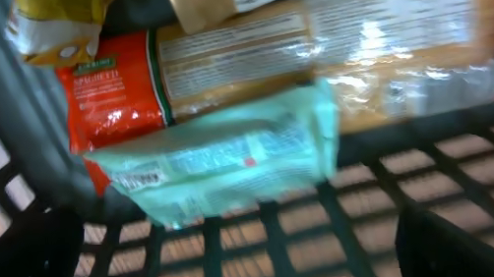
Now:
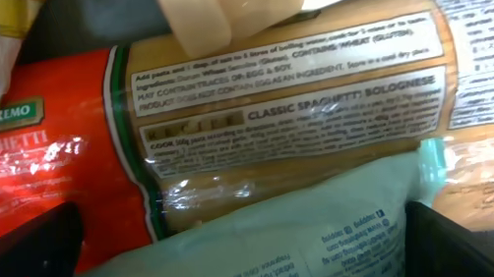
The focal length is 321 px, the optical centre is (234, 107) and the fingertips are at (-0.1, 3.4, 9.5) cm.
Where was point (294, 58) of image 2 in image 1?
[235, 33]
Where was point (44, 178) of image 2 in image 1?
[115, 95]
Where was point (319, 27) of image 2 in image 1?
[248, 19]
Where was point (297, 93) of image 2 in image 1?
[237, 49]
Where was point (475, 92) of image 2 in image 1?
[322, 47]
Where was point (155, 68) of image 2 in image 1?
[170, 39]
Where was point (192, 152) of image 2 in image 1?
[188, 80]
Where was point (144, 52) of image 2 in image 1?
[163, 32]
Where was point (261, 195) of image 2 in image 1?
[222, 105]
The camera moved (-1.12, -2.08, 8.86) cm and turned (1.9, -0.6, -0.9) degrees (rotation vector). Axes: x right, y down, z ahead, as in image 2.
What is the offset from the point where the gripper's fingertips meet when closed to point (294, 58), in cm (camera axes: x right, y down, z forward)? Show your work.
Same point in image 1: (235, 33)
Lens distortion: small
Corrected for the turn = (235, 33) rotated by (-1.9, 0.6, 0.9) degrees = (239, 44)
Disparity in x = 239 - 294 = -55 px
Pixels from centre = 239 - 234 = 5 px
Depth = (focal length * move right - pixels from centre * move ahead) / disparity = (321 * (-1.12) - 5 * 8.86) / (-55) = (-359.52 - 44.3) / (-55) = -403.82 / (-55) = 7.3 cm
Right of the camera = (x - centre x) * depth / focal length = (294 - 234) * 7.3 / 321 = 1.4 cm
Down from the camera = (y - centre y) * depth / focal length = (58 - 107) * 7.3 / 321 = -1.1 cm
From the fingertips = (right, down, depth) - fingertips = (1.4, -1.1, 7.3) - (-0.1, 3.4, 9.5) = (1.5, -4.5, -2.2) cm
Would closing now pinch that exact spot? no
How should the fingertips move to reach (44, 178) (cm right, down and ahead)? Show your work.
Same point in image 1: (115, 95)
Lens distortion: small
Corrected for the turn = (115, 95) rotated by (-1.9, 0.6, 0.9) degrees = (119, 104)
Disparity in x = 119 - 44 = 75 px
Pixels from centre = 119 - 234 = -115 px
Depth = (focal length * move right - pixels from centre * move ahead) / disparity = (321 * (-1.12) - (-115) * 8.86) / 75 = (-359.52 - (-1018.9)) / 75 = 659.38 / 75 = 8.8 cm
Right of the camera = (x - centre x) * depth / focal length = (44 - 234) * 8.8 / 321 = -5.2 cm
Down from the camera = (y - centre y) * depth / focal length = (178 - 107) * 8.8 / 321 = 1.9 cm
From the fingertips = (right, down, depth) - fingertips = (-5.2, 1.9, 8.8) - (-0.1, 3.4, 9.5) = (-5.1, -1.5, -0.7) cm
Would closing now pinch that exact spot? no
